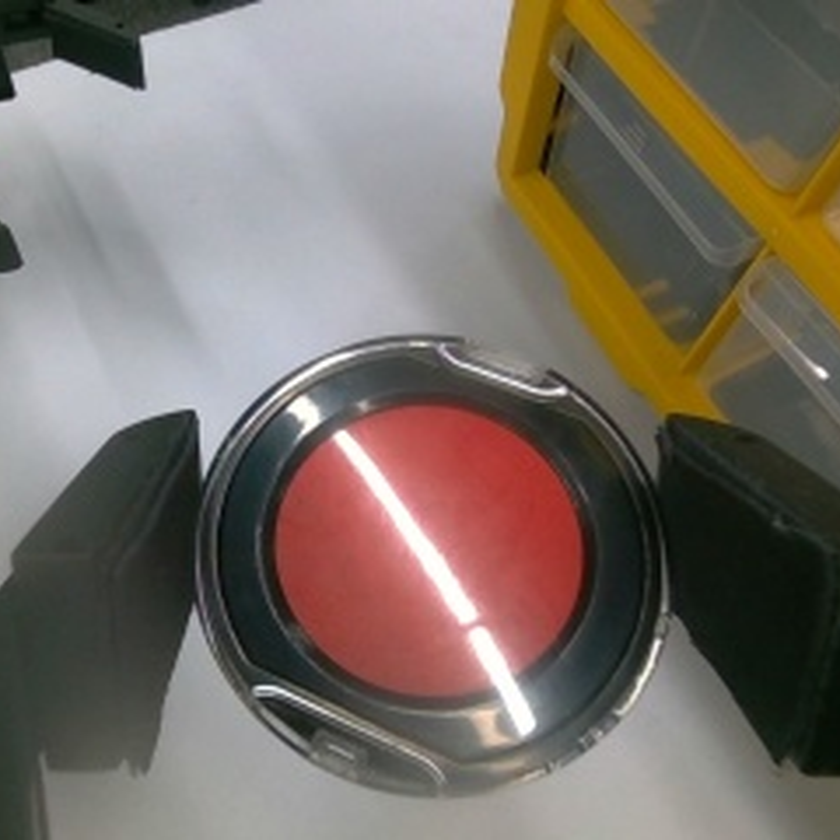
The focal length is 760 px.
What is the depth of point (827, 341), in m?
0.224
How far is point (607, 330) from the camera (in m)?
0.329
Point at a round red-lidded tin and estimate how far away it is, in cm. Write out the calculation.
Location: (428, 568)
Endpoints: (201, 565), (663, 565)
Size in pixels = 663 - 201 = 462 px
Real size ~ 5.1 cm
Distance = focal length * real size / size in pixels = 760 * 5.1 / 462 = 8.4 cm
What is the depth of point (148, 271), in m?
0.365
